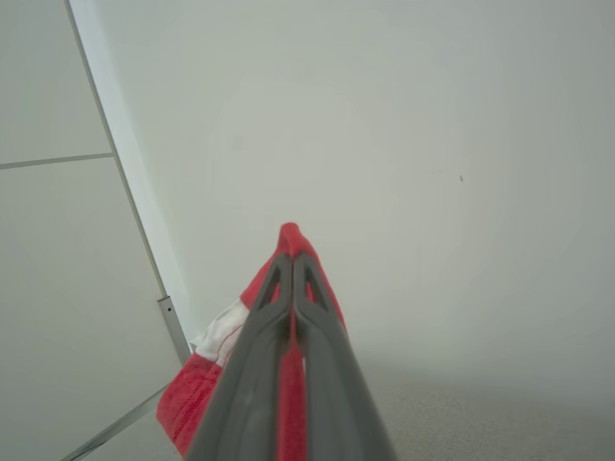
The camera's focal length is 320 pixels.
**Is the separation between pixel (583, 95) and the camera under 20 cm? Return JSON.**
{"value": false}

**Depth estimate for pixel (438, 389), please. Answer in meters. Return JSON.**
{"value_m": 0.349}

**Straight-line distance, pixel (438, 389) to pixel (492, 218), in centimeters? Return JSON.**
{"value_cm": 19.8}

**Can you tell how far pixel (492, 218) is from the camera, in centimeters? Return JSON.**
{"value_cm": 34.4}

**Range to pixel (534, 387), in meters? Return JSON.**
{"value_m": 0.332}

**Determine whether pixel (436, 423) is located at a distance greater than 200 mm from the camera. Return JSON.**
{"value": true}

